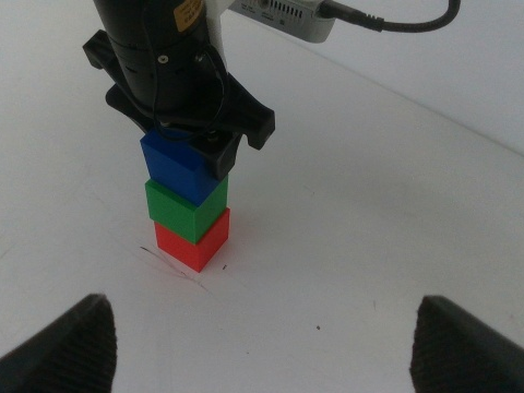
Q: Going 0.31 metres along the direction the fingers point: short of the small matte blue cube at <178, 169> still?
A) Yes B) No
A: B
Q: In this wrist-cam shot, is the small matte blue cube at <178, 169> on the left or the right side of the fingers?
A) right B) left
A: B
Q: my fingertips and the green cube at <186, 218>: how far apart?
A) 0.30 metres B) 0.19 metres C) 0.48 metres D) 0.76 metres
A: A
